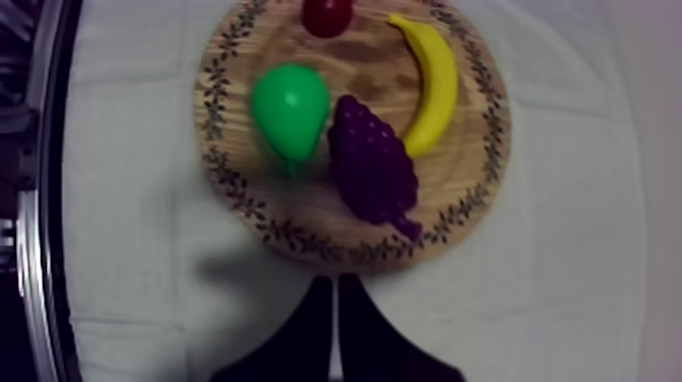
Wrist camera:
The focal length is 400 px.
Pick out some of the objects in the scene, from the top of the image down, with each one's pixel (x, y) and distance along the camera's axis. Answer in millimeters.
1. yellow toy banana: [437, 66]; 339 mm
2. green toy pear: [289, 104]; 287 mm
3. purple toy grapes: [371, 170]; 303 mm
4. round wooden plate: [304, 219]; 326 mm

